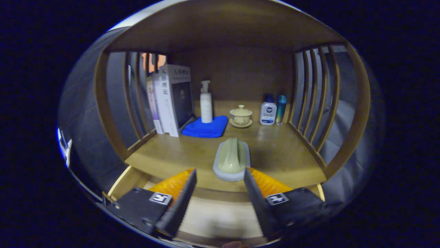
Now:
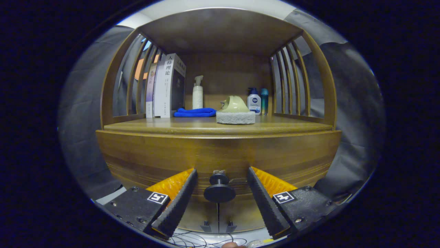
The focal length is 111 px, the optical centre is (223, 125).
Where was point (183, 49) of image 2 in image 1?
[183, 47]
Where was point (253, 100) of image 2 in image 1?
[268, 109]
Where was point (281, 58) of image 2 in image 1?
[309, 62]
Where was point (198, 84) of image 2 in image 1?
[205, 90]
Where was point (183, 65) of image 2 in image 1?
[184, 69]
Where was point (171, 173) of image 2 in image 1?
hidden
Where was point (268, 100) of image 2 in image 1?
[286, 108]
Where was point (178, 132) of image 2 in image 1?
hidden
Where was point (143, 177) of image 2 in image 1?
hidden
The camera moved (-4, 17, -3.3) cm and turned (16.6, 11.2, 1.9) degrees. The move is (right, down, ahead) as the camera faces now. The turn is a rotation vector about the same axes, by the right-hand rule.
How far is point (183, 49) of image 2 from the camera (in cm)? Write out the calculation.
Match in image 1: (183, 47)
Lens distortion: too large to triangulate
Depth ≈ 36.8 cm
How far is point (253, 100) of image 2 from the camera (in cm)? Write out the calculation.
Match in image 1: (268, 109)
Lens distortion: too large to triangulate
Depth ≈ 44.9 cm
